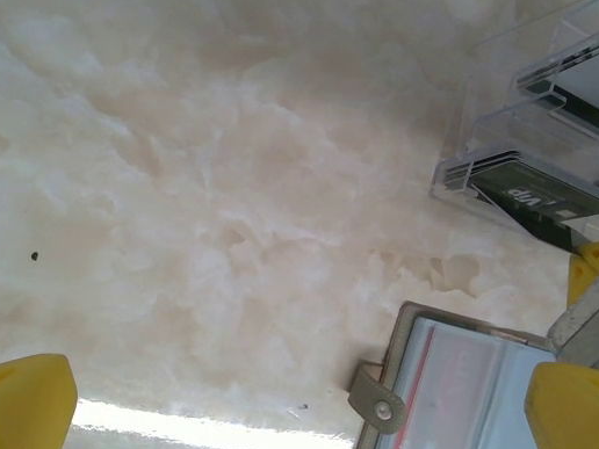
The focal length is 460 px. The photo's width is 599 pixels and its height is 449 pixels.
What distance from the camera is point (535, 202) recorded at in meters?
0.282

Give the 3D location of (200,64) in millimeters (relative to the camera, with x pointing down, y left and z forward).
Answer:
(-84, 52, 238)

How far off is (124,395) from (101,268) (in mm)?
68

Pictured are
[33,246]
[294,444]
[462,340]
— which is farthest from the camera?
[462,340]

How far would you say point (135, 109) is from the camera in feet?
0.751

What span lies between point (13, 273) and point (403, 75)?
238 millimetres

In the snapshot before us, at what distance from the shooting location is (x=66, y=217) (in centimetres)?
22.2

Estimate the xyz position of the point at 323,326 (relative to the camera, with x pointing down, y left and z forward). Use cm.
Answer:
(6.0, -1.4, 27.2)

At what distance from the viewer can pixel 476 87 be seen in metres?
0.295

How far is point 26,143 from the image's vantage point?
214 mm

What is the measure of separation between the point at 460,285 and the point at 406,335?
0.051 meters

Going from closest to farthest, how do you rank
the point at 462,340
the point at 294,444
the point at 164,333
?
the point at 164,333 → the point at 294,444 → the point at 462,340

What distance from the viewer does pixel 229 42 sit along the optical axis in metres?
0.242

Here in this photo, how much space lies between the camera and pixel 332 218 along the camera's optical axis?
0.881 feet

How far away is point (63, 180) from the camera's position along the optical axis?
22.1 centimetres

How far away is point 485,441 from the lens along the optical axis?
0.306m

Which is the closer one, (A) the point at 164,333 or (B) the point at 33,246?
(B) the point at 33,246

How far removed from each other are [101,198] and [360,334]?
16.7cm

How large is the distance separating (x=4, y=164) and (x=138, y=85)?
7.3 cm

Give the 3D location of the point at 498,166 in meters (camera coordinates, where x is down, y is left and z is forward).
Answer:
(-0.032, -0.110, 0.250)

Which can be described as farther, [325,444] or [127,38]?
[325,444]

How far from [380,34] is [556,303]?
0.748 feet

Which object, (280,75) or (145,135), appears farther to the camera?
(280,75)
